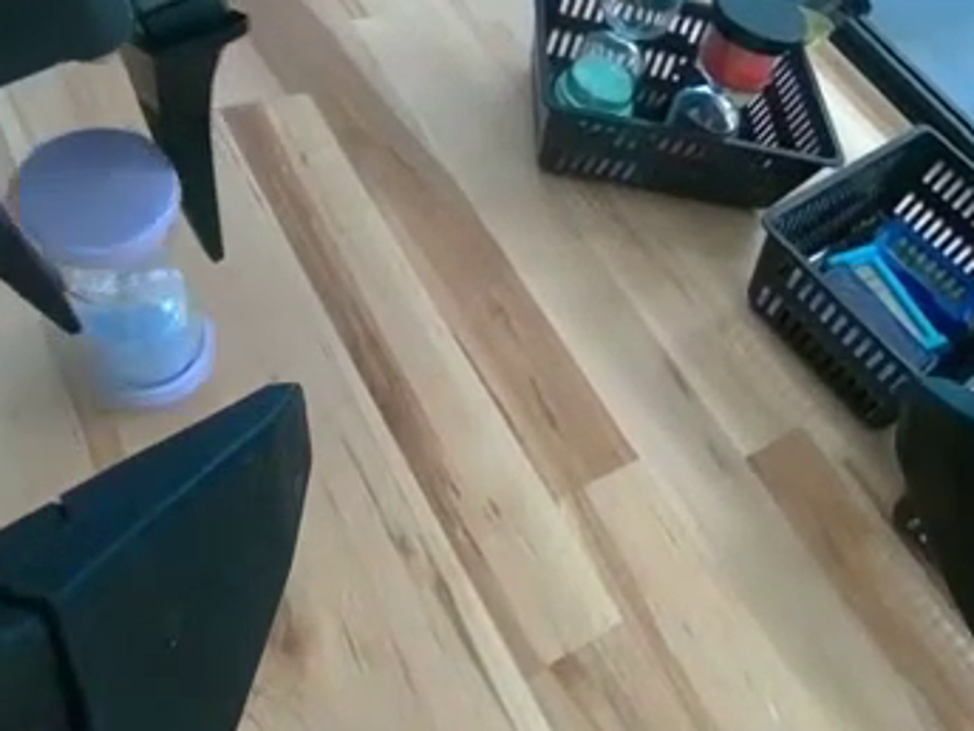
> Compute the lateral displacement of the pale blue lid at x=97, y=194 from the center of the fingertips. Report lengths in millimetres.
135 mm left to line up with the pale blue lid at x=97, y=194.
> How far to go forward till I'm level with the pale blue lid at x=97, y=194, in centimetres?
Looks like 14.9 cm.
